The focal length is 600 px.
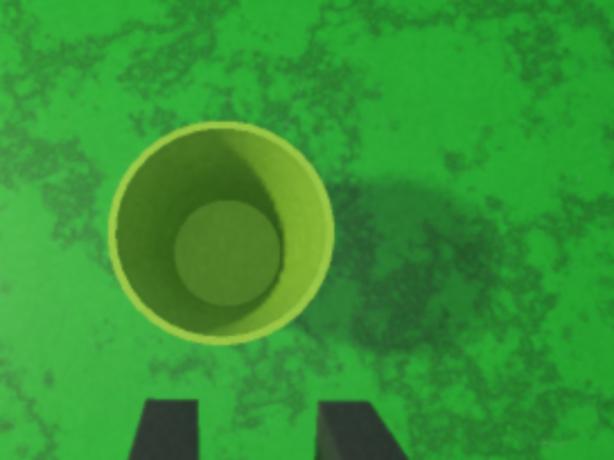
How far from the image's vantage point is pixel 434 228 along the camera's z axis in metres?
0.337

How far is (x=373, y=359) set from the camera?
324mm

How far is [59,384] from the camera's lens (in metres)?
0.306

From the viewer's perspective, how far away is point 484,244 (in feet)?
1.111

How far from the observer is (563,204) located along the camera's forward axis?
0.346 meters

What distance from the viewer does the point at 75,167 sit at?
1.058 ft

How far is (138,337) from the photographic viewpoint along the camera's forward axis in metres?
0.313

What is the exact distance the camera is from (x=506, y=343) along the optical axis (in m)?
0.332

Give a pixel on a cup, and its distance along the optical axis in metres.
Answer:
[220, 233], 0.321 metres
